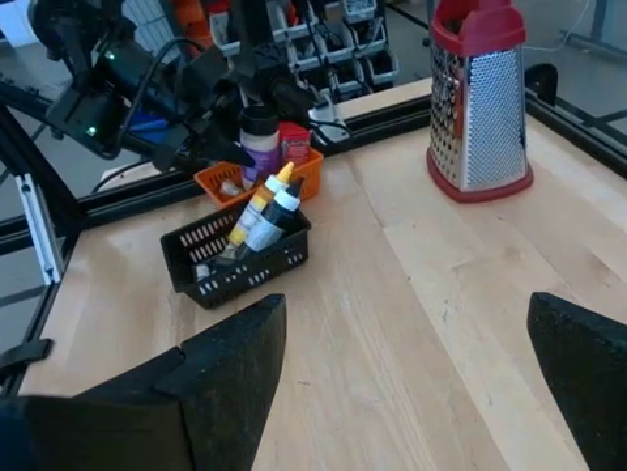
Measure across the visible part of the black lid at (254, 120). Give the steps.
Actual size ≈ 5.0 cm
Opposite edges: (239, 120), (278, 120)
Size in pixels = 278 - 239 = 39 px
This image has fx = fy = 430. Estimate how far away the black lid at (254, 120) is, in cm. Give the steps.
Distance from the camera = focal length · actual size / size in pixels = 430 · 5.0 / 39 = 55.1 cm
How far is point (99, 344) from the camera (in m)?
0.47
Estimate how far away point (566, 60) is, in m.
2.78
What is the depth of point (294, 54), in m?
2.14
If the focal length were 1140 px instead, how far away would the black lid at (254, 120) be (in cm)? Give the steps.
Distance from the camera = focal length · actual size / size in pixels = 1140 · 5.0 / 39 = 146.2 cm
